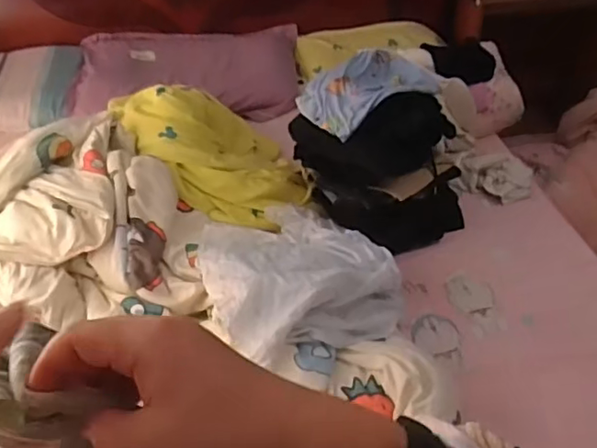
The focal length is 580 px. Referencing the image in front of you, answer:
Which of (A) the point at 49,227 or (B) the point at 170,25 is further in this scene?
(B) the point at 170,25

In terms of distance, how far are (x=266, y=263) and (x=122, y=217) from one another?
31.3 centimetres

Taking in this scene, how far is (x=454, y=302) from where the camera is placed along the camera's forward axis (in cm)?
115.9

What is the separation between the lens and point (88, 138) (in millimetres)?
1298

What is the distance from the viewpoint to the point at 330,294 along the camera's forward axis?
3.287 feet

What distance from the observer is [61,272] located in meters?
1.126

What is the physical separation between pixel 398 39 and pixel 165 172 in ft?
3.768

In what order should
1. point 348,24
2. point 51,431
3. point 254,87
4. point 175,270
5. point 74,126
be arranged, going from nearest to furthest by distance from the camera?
point 51,431 → point 175,270 → point 74,126 → point 254,87 → point 348,24

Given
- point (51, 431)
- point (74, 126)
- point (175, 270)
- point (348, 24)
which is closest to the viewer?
point (51, 431)

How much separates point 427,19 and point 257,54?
2.087 feet

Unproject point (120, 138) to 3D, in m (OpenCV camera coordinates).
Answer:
(-0.397, -0.192, 1.294)

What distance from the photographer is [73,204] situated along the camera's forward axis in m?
1.143

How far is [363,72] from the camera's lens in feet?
3.957

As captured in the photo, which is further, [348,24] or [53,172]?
[348,24]

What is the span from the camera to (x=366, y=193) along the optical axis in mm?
1234

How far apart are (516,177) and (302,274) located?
717 mm

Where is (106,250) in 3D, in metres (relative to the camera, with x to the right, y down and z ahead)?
(-0.373, 0.051, 1.121)

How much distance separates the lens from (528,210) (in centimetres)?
137.0

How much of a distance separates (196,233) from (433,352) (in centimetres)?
52.2

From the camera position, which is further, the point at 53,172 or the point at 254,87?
the point at 254,87

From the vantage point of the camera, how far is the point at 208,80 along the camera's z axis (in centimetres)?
180.7

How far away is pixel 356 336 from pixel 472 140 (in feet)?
2.730

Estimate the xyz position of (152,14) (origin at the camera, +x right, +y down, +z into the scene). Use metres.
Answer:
(-0.534, -0.770, 2.124)
